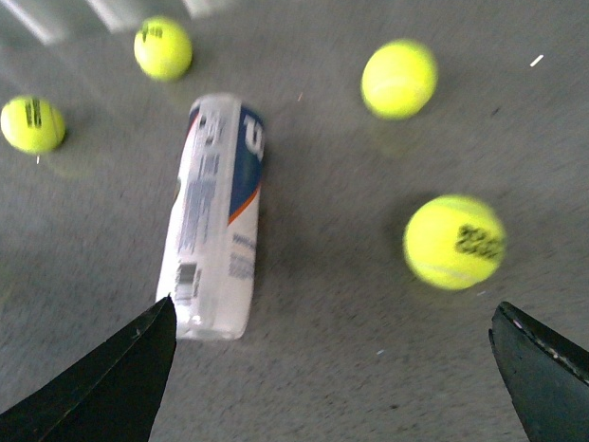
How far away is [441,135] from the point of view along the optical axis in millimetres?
355

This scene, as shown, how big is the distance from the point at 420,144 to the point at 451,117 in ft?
0.140

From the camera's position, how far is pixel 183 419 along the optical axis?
0.301 metres

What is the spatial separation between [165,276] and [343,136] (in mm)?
219

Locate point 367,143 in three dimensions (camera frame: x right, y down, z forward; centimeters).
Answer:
(7.2, -7.6, 37.2)

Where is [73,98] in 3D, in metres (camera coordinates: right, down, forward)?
(-0.324, -0.180, 0.551)

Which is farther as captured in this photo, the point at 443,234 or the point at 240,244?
the point at 240,244

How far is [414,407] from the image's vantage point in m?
0.263

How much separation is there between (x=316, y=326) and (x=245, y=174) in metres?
0.138

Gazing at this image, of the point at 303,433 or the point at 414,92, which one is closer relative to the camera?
the point at 303,433

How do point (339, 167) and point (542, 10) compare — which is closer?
point (339, 167)

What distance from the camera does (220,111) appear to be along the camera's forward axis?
13.16 inches

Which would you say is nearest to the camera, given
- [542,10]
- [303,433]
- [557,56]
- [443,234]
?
[443,234]

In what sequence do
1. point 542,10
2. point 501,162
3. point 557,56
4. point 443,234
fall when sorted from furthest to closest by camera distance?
point 542,10 → point 557,56 → point 501,162 → point 443,234

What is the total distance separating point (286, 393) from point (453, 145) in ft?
0.853

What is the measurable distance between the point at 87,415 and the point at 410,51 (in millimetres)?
353

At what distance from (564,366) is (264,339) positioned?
0.260m

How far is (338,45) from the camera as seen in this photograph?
0.448m

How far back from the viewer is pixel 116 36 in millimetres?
592

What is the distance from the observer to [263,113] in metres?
0.430

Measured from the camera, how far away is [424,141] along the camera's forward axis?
35.6cm

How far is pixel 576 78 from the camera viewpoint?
348mm

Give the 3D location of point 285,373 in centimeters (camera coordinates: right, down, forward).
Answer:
(-0.7, 12.1, 29.7)
